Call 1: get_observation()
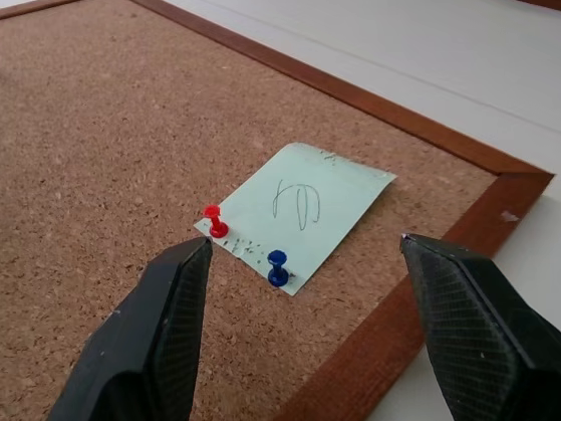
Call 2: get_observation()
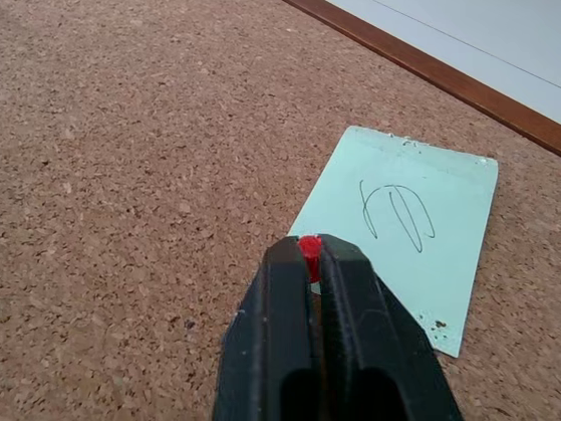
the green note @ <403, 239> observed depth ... 4.5 inches
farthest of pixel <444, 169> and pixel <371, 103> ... pixel <371, 103>
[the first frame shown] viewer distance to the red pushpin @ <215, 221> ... 5.9 inches
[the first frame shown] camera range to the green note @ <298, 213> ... 6.4 inches
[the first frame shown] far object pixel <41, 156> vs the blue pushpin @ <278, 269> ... pixel <41, 156>
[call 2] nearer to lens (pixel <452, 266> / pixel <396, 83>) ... pixel <452, 266>
